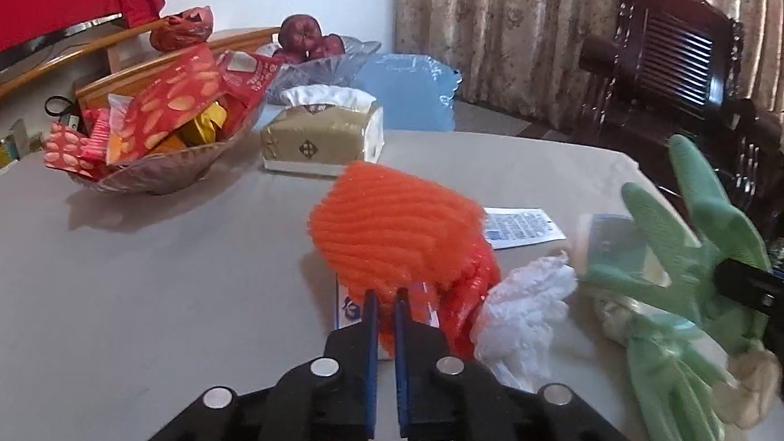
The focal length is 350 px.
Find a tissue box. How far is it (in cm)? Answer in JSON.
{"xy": [307, 139], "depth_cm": 33.2}
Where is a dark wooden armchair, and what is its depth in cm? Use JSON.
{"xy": [665, 75], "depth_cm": 112.8}
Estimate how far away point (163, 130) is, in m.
0.259
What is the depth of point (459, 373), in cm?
7.4
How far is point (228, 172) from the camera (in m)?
0.367
